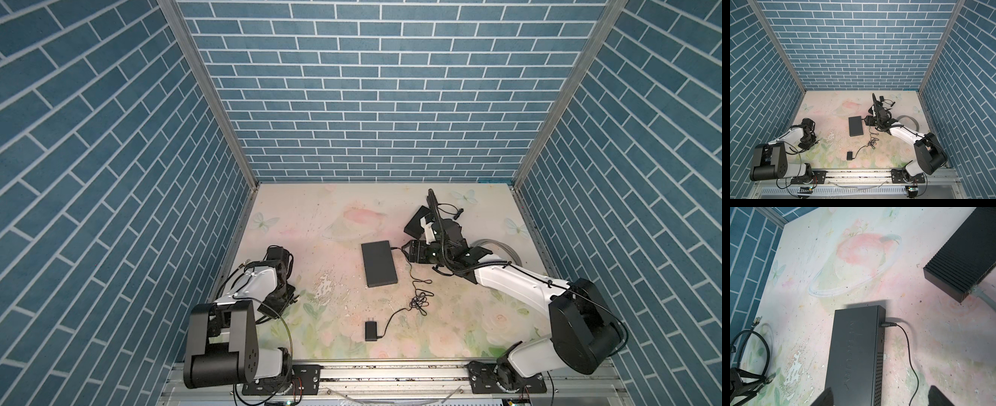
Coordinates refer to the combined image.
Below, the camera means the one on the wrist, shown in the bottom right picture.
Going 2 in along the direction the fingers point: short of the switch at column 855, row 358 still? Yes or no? Yes.
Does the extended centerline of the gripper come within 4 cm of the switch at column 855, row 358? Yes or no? No.
